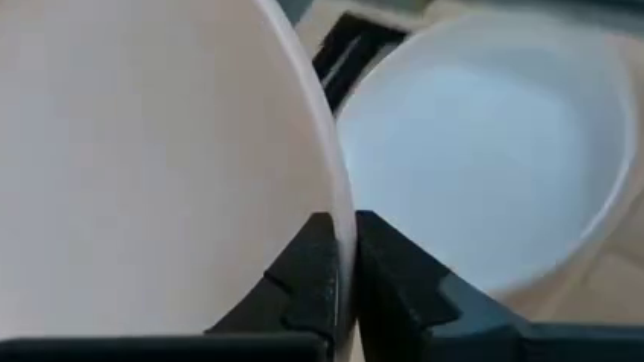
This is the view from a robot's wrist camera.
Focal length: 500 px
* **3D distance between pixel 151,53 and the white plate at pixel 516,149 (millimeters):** 204
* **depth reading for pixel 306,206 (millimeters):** 115
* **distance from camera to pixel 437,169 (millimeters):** 292
